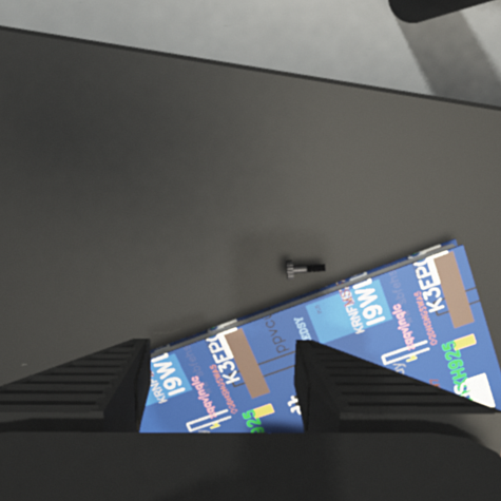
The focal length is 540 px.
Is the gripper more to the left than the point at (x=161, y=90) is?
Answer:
no
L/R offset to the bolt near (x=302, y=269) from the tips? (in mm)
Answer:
right 38
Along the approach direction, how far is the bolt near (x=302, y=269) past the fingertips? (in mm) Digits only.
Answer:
109
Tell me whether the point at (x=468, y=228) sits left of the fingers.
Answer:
no
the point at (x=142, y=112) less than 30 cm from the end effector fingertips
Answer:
yes
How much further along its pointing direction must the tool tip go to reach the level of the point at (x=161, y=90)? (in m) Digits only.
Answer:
0.116
